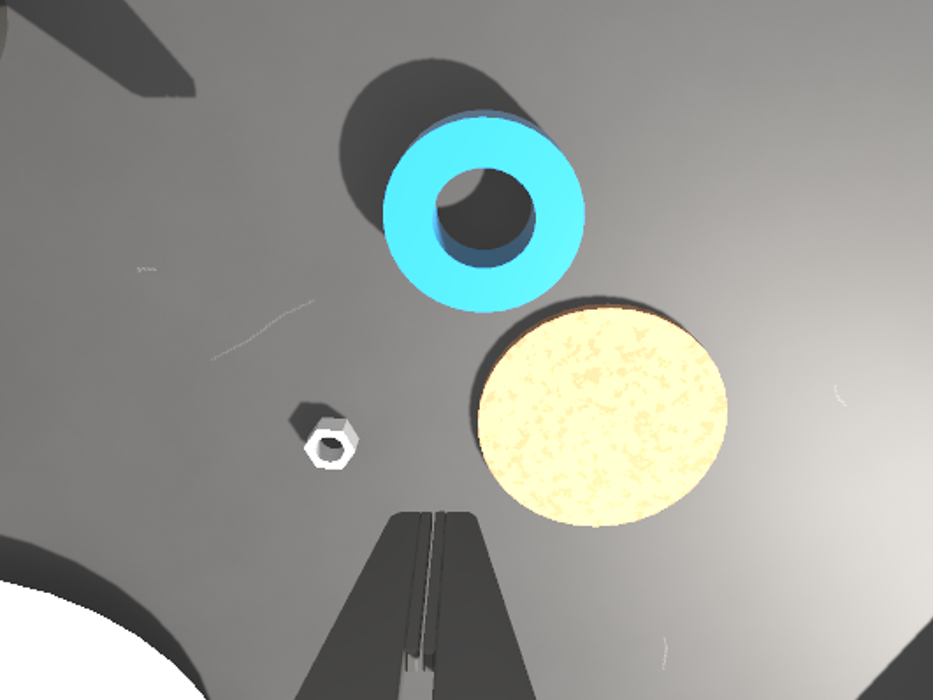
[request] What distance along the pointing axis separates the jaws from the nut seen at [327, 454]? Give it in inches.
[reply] about 3.8 in
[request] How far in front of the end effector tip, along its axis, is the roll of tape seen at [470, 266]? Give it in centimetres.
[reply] about 8.0 cm
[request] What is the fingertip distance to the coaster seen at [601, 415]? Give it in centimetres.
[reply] about 11.5 cm
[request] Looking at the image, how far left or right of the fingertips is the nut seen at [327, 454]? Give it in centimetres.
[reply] left: 4.6 cm
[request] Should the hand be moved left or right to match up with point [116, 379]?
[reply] left
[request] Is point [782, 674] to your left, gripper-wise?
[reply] no
